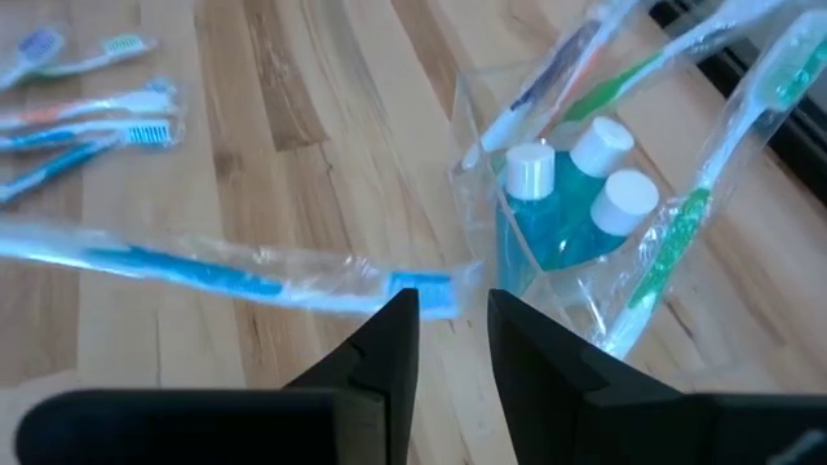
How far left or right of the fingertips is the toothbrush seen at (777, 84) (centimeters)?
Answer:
11.3 cm right.
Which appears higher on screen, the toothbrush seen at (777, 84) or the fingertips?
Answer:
The toothbrush seen at (777, 84).
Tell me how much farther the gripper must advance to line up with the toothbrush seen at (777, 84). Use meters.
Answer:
0.055 m.
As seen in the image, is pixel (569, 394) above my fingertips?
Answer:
No.
